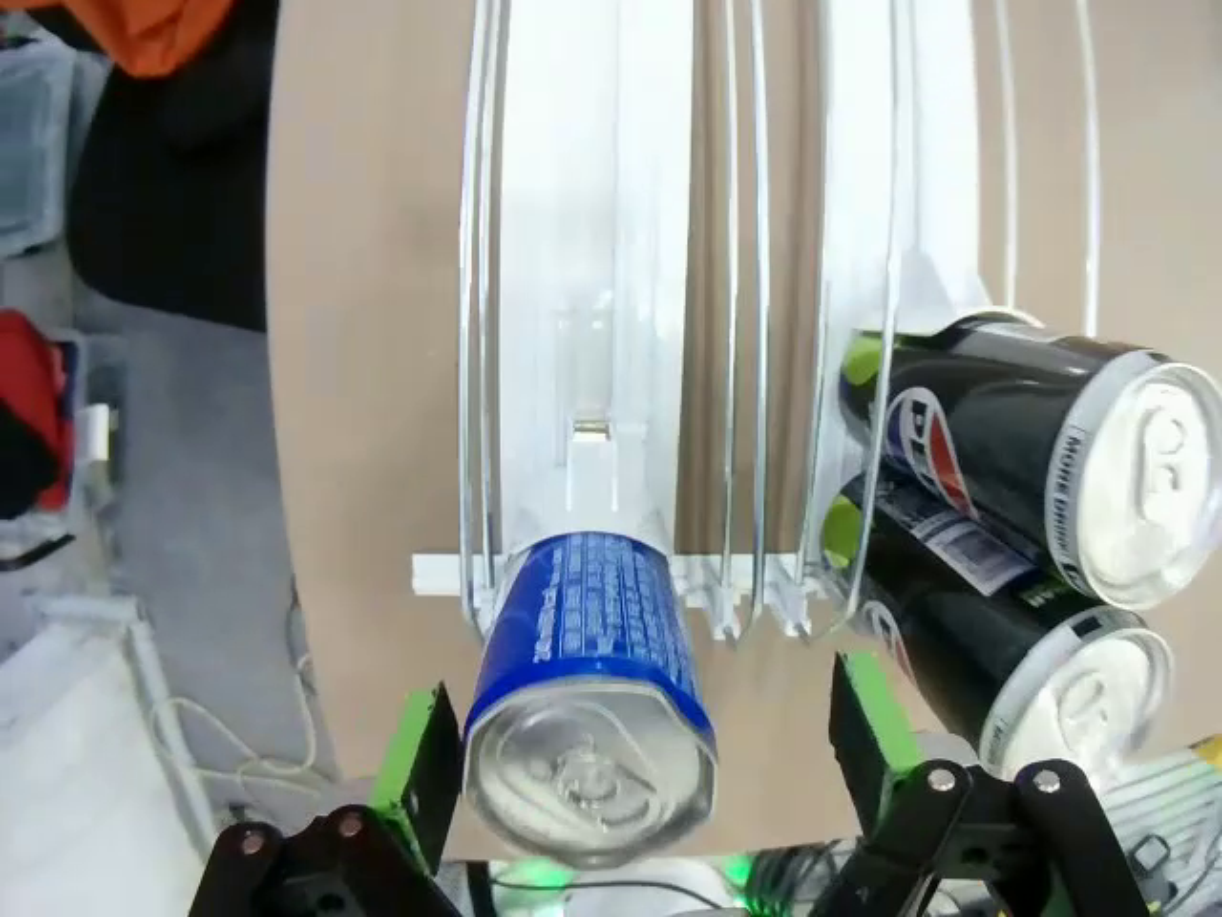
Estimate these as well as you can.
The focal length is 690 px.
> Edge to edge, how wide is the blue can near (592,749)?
Just about 1.7 inches.
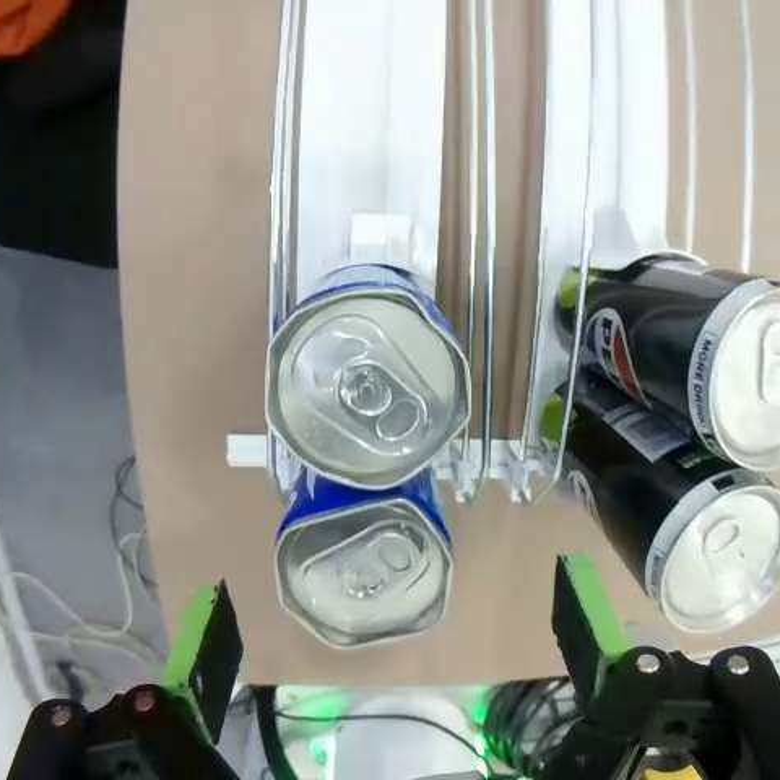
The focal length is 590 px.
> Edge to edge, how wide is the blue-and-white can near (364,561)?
Just about 1.9 inches.
